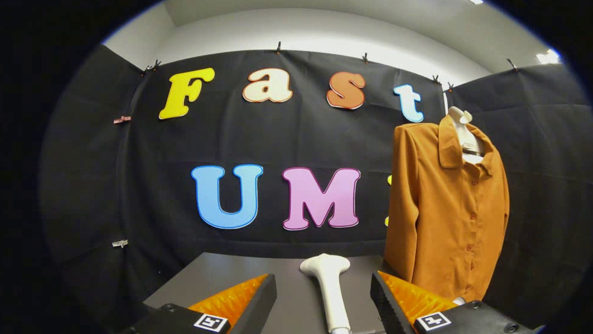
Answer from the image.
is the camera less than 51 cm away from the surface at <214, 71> nope
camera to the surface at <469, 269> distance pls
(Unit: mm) approximately 285 mm
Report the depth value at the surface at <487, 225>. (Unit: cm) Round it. approximately 31 cm
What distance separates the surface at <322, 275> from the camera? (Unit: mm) approximately 313 mm
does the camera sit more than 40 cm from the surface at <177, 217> yep
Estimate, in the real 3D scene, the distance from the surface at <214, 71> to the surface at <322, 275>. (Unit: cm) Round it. approximately 109 cm
